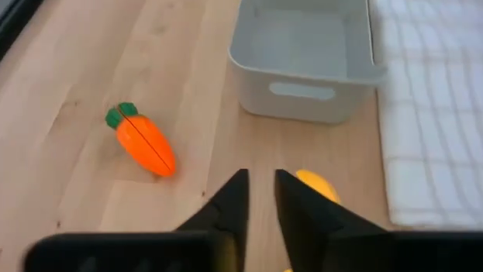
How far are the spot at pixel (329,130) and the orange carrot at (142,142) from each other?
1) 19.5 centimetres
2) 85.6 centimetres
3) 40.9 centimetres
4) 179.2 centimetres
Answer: 1) 19.5 centimetres
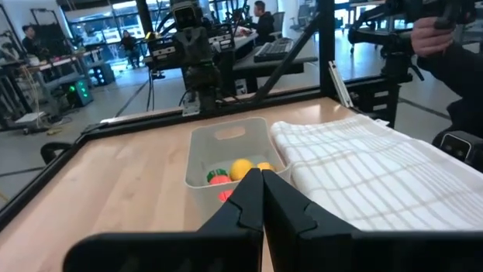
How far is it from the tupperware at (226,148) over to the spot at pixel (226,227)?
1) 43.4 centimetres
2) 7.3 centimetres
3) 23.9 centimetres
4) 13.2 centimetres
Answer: 1) 43.4 centimetres
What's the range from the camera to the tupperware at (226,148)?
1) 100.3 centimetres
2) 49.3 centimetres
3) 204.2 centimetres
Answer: 2) 49.3 centimetres
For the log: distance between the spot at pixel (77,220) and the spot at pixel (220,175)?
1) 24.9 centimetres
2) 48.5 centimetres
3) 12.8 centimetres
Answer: 1) 24.9 centimetres
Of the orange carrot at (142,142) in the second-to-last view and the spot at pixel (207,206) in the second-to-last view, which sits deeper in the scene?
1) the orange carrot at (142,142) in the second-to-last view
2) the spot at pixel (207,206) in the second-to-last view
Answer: 1) the orange carrot at (142,142) in the second-to-last view
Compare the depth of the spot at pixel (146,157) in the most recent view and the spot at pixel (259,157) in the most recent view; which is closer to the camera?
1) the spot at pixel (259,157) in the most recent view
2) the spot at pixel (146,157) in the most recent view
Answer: 1) the spot at pixel (259,157) in the most recent view
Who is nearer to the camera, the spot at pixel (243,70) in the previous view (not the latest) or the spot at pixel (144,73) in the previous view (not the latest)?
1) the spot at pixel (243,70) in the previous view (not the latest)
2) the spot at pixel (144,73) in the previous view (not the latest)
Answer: 1) the spot at pixel (243,70) in the previous view (not the latest)
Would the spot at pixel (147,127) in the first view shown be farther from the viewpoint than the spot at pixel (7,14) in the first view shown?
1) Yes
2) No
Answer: 2) No
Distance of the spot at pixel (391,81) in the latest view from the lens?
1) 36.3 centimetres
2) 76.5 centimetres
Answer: 2) 76.5 centimetres
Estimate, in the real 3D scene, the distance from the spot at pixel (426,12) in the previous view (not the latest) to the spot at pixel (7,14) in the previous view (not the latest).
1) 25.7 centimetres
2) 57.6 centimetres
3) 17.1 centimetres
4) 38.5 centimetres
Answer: 2) 57.6 centimetres
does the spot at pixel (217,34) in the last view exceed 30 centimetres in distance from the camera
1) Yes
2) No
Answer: 1) Yes
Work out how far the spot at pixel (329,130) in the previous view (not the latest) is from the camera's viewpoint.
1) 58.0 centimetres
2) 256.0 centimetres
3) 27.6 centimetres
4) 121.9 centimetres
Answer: 3) 27.6 centimetres
